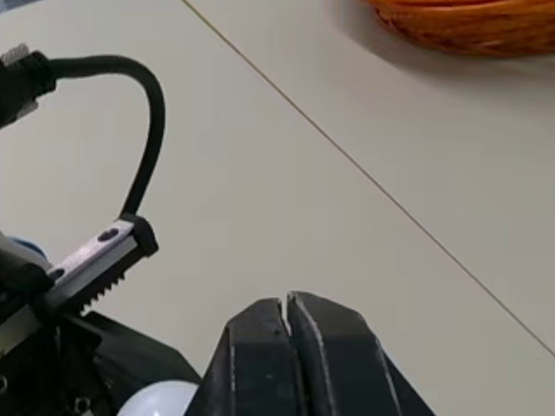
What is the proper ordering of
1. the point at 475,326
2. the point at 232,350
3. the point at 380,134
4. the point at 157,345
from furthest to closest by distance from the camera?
the point at 380,134 > the point at 475,326 > the point at 157,345 > the point at 232,350

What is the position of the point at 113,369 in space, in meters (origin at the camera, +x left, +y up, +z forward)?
(0.046, -0.045, 0.185)

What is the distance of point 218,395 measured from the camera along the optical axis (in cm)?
7.0

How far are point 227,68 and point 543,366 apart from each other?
32.0 cm

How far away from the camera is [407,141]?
0.45 m

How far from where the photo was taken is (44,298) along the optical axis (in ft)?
0.62

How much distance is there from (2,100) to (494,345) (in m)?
0.25

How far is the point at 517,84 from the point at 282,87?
164 mm

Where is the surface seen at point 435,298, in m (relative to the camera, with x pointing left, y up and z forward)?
(-0.081, -0.047, 0.356)

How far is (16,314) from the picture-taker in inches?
7.19

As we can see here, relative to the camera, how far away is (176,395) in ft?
0.41

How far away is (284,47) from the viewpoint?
0.55m

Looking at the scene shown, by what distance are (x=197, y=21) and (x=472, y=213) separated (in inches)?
12.31

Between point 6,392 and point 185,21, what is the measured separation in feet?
1.52

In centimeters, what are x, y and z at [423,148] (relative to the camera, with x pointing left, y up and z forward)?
(-9.2, 3.7, 44.4)

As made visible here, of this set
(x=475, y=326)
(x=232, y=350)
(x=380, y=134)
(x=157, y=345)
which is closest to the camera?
(x=232, y=350)

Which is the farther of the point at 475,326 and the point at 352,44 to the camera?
the point at 352,44

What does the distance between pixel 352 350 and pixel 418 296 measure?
11.50 inches

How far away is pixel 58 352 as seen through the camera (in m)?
0.19

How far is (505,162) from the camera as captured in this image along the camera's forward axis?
1.401 feet

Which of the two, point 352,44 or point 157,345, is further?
point 352,44

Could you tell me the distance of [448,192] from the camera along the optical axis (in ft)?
1.35

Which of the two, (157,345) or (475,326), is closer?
(157,345)
